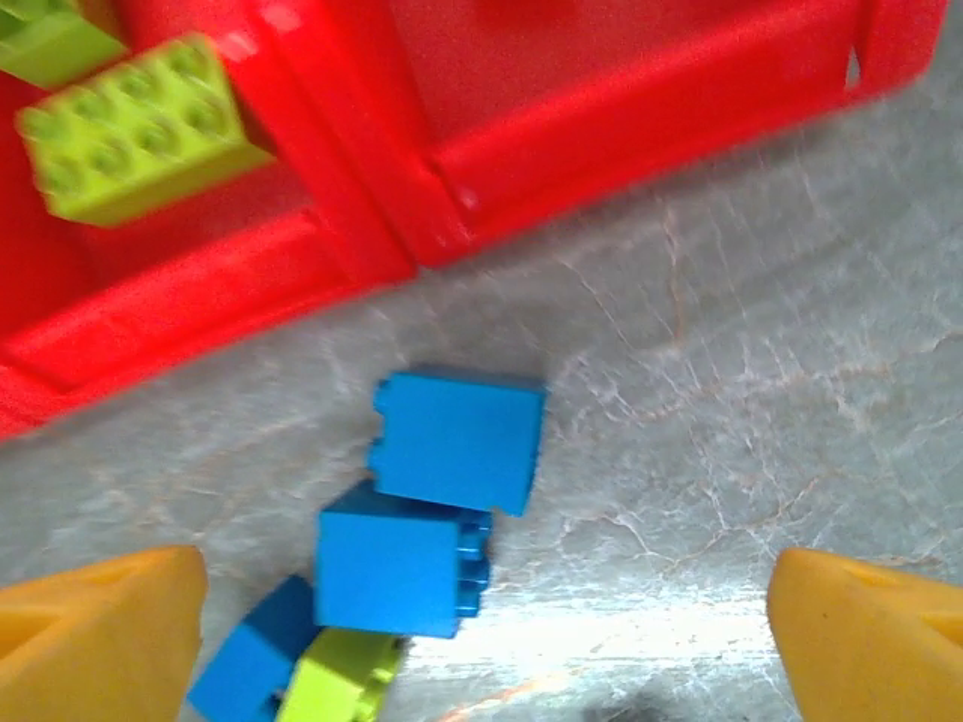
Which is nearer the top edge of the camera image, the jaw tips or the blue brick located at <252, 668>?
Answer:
The jaw tips are closer to the top edge than the blue brick located at <252, 668>.
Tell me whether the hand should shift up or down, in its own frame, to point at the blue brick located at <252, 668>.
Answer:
For pointing at the blue brick located at <252, 668>, the required vertical shift in the gripper's own frame is down.
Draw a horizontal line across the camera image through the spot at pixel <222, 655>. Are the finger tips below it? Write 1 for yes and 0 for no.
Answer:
0.
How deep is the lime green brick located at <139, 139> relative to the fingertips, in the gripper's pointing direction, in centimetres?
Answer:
Around 10.6 cm forward.
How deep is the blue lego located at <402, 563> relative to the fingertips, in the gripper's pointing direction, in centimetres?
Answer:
Around 4.5 cm forward.
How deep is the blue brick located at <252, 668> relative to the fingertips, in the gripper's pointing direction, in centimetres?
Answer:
Around 3.9 cm forward.
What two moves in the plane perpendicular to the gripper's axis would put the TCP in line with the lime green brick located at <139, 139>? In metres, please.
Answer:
Move 0.099 m to the left and 0.056 m up.
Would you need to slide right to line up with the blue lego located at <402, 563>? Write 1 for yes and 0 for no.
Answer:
0
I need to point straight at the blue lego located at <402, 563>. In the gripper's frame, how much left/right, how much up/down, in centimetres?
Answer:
The alignment correction needed for the blue lego located at <402, 563> in the gripper frame is 2.2 cm to the left and 4.2 cm down.
